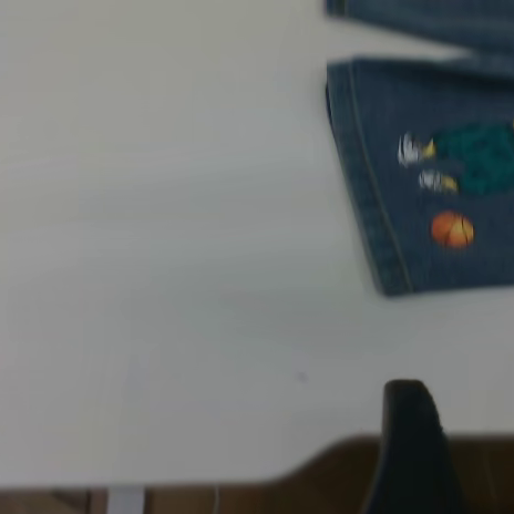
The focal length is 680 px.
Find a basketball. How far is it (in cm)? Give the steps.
Location: (452, 229)
Opposite edges: (431, 229), (473, 229)
Size in the image = 473 − 431 = 42 px
True size ≈ 2.4 cm
Distance = focal length × true size ÷ size in the image = 680 × 2.4 ÷ 42 = 38.9 cm
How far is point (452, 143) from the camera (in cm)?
43.1
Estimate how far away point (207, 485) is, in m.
0.332
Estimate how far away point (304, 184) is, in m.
0.423
